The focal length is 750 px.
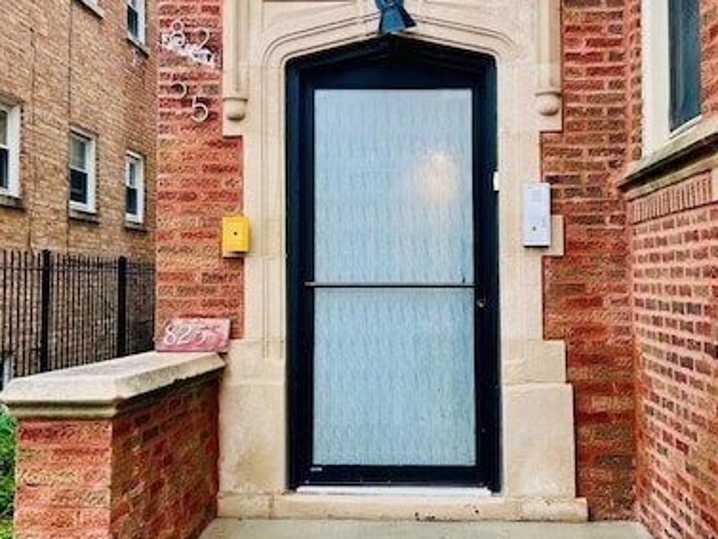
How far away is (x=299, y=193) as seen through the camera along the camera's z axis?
4313 mm

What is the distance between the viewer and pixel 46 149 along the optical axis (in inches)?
361

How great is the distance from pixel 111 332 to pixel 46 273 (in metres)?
2.26

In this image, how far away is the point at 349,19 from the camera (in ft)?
13.7

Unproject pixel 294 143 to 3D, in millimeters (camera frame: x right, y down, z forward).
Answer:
(-372, -727, 4295)

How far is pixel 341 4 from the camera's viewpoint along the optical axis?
418cm

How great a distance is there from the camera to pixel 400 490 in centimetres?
423

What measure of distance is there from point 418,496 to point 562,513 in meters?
0.77

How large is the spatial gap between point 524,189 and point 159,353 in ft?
7.08

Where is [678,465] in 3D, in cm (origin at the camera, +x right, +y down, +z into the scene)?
(144, 88, 340)

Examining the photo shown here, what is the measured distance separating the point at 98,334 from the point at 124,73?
464 centimetres

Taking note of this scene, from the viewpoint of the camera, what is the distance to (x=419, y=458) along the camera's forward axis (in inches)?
168

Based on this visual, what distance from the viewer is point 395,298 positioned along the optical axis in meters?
4.30

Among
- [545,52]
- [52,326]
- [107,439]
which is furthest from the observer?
[52,326]

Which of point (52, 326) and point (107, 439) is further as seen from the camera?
point (52, 326)

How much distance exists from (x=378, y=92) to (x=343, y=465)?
2.14m

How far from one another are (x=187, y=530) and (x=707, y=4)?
11.0ft

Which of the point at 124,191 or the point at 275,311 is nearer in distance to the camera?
the point at 275,311

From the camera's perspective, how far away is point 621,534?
386cm

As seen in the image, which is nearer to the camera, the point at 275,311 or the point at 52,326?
the point at 275,311

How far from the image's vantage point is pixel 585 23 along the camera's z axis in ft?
13.4

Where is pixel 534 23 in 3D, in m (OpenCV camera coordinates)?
(0.98, -1.37, 4.09)

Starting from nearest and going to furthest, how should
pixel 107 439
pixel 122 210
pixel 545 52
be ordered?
1. pixel 107 439
2. pixel 545 52
3. pixel 122 210
